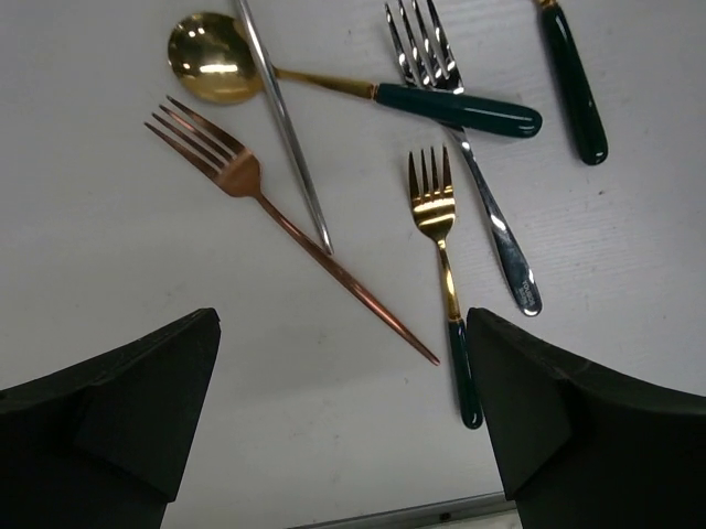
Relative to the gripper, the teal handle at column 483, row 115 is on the right.
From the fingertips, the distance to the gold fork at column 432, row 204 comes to twelve centimetres.
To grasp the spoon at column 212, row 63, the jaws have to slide left.
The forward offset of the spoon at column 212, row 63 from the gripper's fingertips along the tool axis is twelve centimetres.
